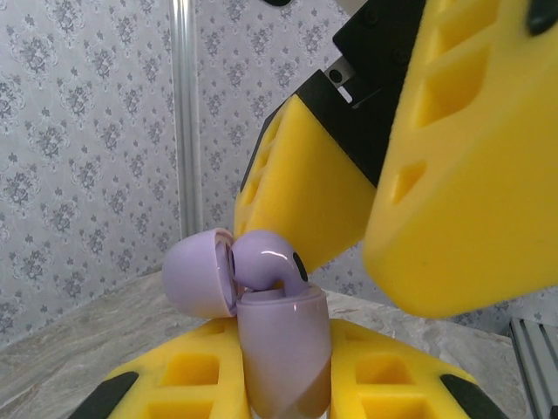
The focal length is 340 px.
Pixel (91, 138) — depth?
61.8 centimeters

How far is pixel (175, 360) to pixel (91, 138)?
66.1 centimeters

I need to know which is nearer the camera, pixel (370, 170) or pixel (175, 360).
pixel (175, 360)

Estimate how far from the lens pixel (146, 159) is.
74.4 centimeters

